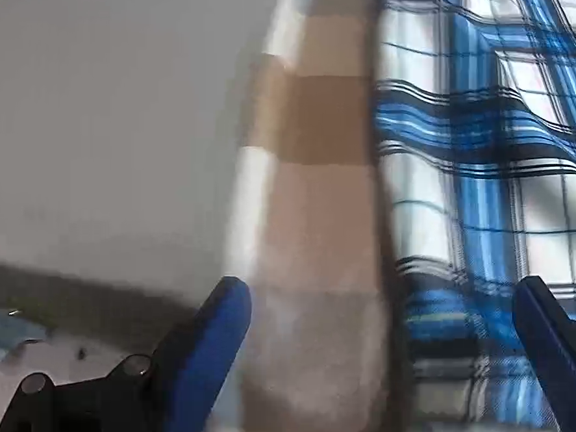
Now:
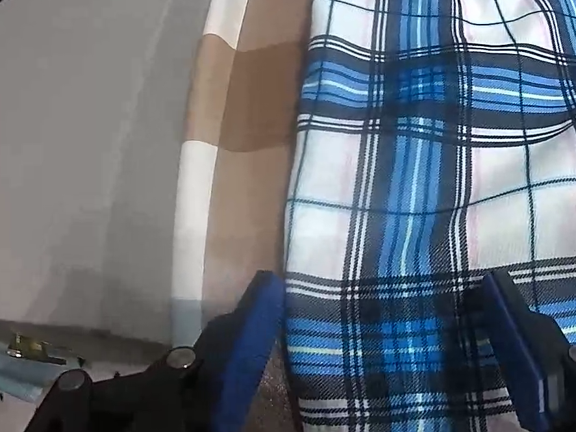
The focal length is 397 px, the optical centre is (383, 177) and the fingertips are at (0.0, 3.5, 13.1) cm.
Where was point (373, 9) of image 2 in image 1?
[433, 58]
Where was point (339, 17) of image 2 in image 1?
[410, 65]
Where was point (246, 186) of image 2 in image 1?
[300, 192]
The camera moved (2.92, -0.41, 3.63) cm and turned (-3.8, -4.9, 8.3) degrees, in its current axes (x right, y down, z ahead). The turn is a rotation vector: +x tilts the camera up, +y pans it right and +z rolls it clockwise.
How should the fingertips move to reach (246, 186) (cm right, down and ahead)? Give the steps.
Same point in image 1: (300, 192)
Lens distortion: small
Corrected for the turn = (300, 192) rotated by (3.8, 4.9, -8.3) degrees = (336, 175)
Shift in x = 336 - 246 = 90 px
Pixels from centre = 336 - 383 = -47 px
Depth = (focal length × move right - pixels from centre × move ahead) / shift = (397 × 2.92 - (-47) × 3.63) / 90 = (1159.24 - (-170.61)) / 90 = 1329.85 / 90 = 14.8 cm
Right of the camera ≈ -5.3 cm
Down from the camera ≈ 0.3 cm
Offset = (right, down, depth) - fingertips = (-5.3, 0.3, 14.8) - (0.0, 3.5, 13.1) = (-5.3, -3.2, 1.7) cm
If I closed now, would that point be between the fingertips? no
